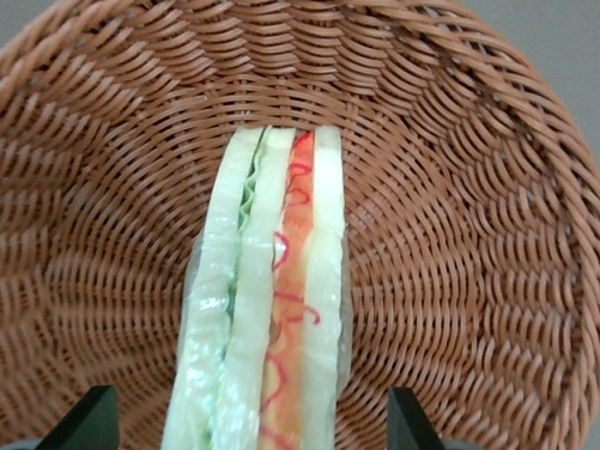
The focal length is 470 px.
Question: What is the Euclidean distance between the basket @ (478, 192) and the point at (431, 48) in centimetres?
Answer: 7.2 centimeters.

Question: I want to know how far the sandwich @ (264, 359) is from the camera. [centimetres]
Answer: 13.7 centimeters.

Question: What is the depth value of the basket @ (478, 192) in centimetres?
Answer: 21.6 centimeters.

